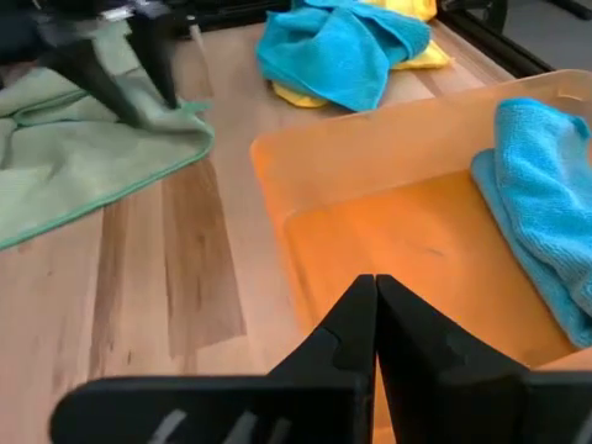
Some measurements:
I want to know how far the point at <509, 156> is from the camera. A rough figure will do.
About 26 centimetres.
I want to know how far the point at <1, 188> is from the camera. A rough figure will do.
About 34 centimetres.
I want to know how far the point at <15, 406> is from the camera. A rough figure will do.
About 22 centimetres.
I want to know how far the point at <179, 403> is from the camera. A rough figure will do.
About 4 centimetres.
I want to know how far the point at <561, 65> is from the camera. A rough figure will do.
About 206 centimetres.
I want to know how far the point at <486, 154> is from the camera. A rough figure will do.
About 29 centimetres.
